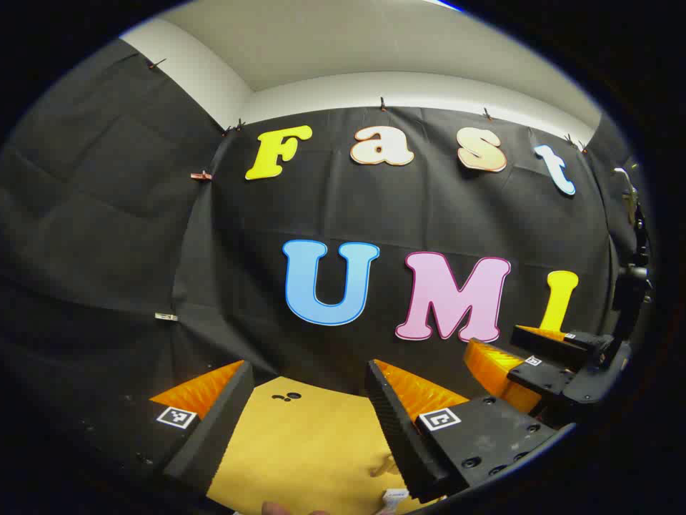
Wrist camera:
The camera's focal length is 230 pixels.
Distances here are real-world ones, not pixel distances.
Compute the norm of the vector from the spot at (405, 393) to the spot at (442, 154). Roughly is fine. -> 0.96 m.
Which is farther away in this picture, the spot at (382, 349) or the spot at (405, 393)? -> The spot at (382, 349).
what is distance of the spot at (442, 154) to the camera
Roughly is fine. -> 0.79 m.
What is the distance between the camera and the spot at (248, 191)? Roughly is fine. -> 0.95 m.
What depth does the camera see the spot at (231, 281) at? Roughly is fine. -> 0.85 m.
